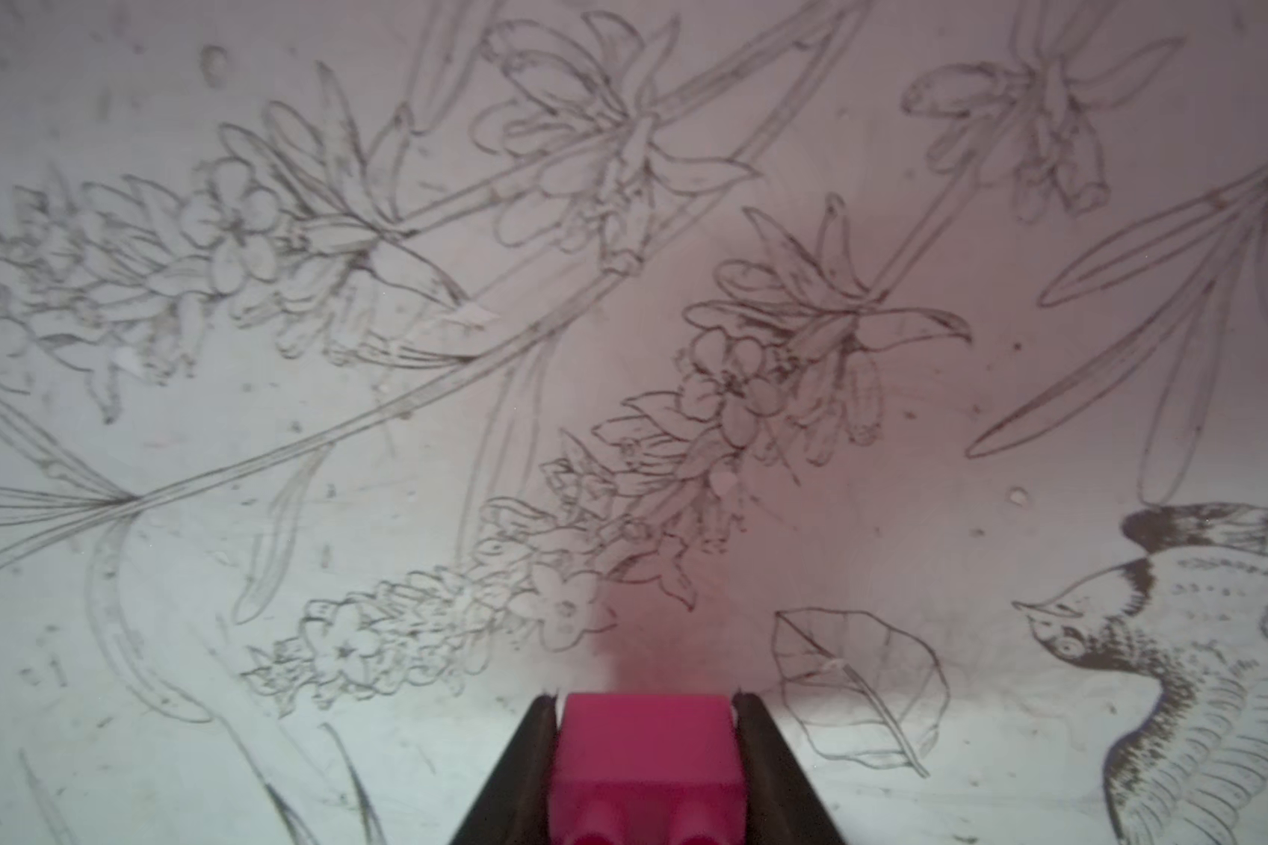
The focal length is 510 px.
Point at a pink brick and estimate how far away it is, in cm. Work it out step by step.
Position in the image: (645, 789)
Opposite edges: (549, 795), (745, 795)
Apparent span = 745 − 549 = 196 px
True span ≈ 2.9 cm
Depth = focal length × true span ÷ apparent span = 510 × 2.9 ÷ 196 = 7.5 cm
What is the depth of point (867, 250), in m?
0.096
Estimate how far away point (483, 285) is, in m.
0.100
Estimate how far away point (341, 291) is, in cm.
10.1
